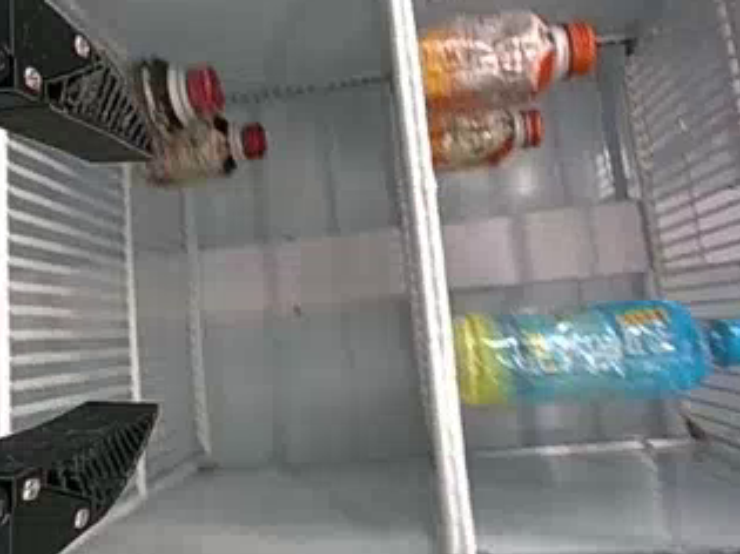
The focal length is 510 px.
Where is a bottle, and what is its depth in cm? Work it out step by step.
Position in the image: (630, 348)
Edge pixels: (610, 304), (614, 393)
Size in pixels = √((614 - 610)² + (393 - 304)²) = 89 px
Real size ≈ 5.8 cm
Depth = focal length · real size / size in pixels = 510 · 5.8 / 89 = 33.2 cm
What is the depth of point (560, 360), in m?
0.325
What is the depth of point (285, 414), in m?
0.646
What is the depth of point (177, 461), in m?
0.603
